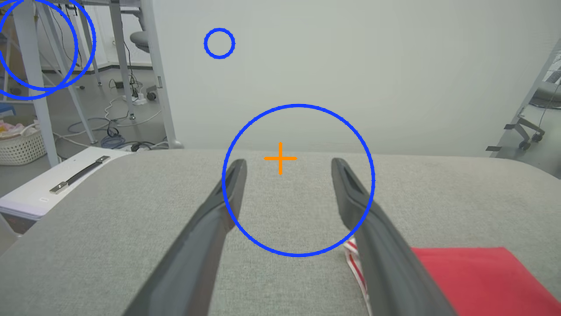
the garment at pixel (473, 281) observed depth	22.3 cm
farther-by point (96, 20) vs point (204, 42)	176.5 cm
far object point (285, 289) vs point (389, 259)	point (285, 289)
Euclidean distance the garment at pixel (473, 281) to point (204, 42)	69.5 cm
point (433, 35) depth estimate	56.9 cm
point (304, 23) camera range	55.1 cm
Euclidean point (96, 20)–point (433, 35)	329.0 cm
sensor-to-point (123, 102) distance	171.0 cm
